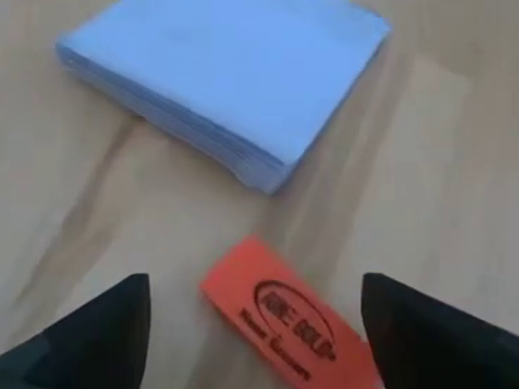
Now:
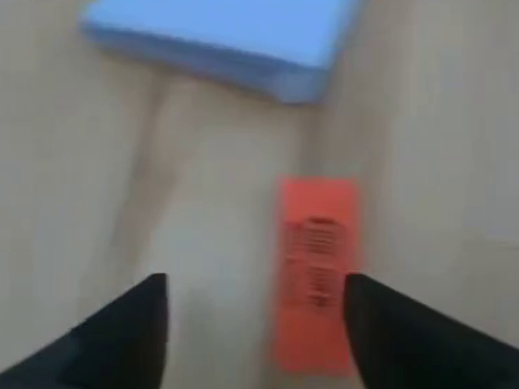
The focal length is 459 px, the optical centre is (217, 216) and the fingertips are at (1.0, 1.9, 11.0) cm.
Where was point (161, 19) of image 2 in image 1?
[143, 67]
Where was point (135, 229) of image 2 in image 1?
[56, 279]
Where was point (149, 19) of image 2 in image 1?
[130, 63]
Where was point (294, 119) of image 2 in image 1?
[250, 204]
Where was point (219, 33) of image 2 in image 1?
[199, 100]
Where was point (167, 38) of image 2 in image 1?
[144, 90]
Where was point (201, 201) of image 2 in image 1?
[134, 267]
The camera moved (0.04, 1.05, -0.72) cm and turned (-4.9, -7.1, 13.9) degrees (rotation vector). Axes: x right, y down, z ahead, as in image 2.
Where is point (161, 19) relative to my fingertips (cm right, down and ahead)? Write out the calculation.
Same point in image 1: (143, 67)
Lens distortion: small, but the point shifts too little to triangulate reliably
Depth ~ 14.3 cm
Right of the camera = (x - centre x) * depth / focal length = (161 - 217) * 14.3 / 459 = -1.7 cm
Down from the camera = (y - centre y) * depth / focal length = (19 - 216) * 14.3 / 459 = -6.1 cm
From the fingertips = (right, down, depth) - fingertips = (-1.7, -6.1, 14.3) - (1.0, 1.9, 11.0) = (-2.7, -8.0, 3.3) cm
Between the fingers? no
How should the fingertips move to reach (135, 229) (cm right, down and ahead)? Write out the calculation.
Same point in image 1: (56, 279)
Lens distortion: small
Without the rotation = (56, 279) rotated by (4.9, 7.1, -13.9) degrees = (133, 267)
Shift in y = 267 - 229 = 38 px
Pixels from centre = 267 - 216 = 51 px
Depth = (focal length * move down - pixels from centre * move ahead) / shift = (459 * 1.05 - 51 * (-0.72)) / 38 = (481.95 - (-36.72)) / 38 = 518.67 / 38 = 13.6 cm
Right of the camera = (x - centre x) * depth / focal length = (135 - 217) * 13.6 / 459 = -2.4 cm
Down from the camera = (y - centre y) * depth / focal length = (229 - 216) * 13.6 / 459 = 0.4 cm
From the fingertips = (right, down, depth) - fingertips = (-2.4, 0.4, 13.6) - (1.0, 1.9, 11.0) = (-3.4, -1.5, 2.6) cm
Between the fingers? no
